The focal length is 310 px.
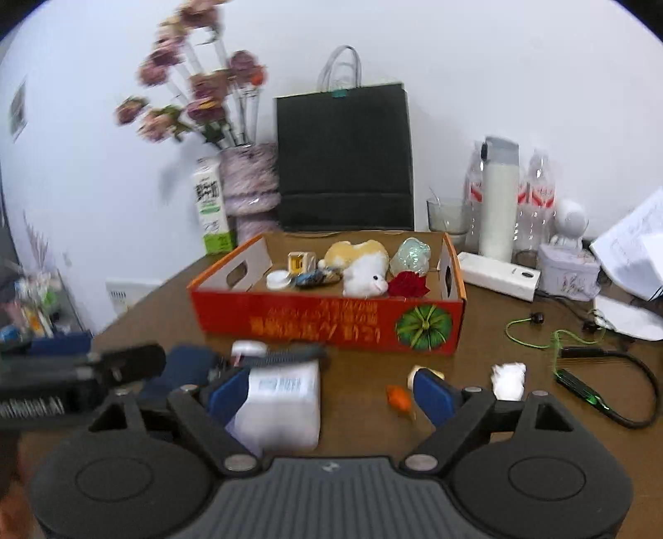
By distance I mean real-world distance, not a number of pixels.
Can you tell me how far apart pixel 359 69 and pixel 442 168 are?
0.273 meters

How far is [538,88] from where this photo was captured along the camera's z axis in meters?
0.407

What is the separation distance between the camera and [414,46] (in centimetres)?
44.9

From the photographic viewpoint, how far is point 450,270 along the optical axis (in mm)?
392

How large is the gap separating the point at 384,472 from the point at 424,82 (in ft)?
2.166

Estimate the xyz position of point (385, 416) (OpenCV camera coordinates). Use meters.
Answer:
(0.047, 0.105, 0.260)

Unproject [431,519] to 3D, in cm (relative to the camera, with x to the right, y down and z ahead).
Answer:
(1.6, 3.7, 4.0)

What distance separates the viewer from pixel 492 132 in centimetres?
49.3

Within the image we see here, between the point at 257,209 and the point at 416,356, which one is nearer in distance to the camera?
the point at 416,356

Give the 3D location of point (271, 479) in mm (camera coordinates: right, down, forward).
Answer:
(-12, 34, 51)

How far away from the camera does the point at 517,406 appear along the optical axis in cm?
8.0

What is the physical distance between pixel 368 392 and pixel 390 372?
36 millimetres

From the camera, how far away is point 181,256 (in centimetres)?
89.1

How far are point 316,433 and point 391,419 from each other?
0.229 feet

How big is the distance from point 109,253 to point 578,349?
4.715 feet

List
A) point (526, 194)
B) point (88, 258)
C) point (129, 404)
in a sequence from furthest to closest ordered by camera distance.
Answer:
point (88, 258), point (526, 194), point (129, 404)

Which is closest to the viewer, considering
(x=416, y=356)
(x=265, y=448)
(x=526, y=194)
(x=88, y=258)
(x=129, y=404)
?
(x=129, y=404)

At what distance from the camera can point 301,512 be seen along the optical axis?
4.3 centimetres

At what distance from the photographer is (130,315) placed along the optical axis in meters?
0.474

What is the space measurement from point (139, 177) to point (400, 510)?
1.074 meters

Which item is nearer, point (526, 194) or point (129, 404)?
point (129, 404)

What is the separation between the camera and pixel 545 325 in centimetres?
34.2
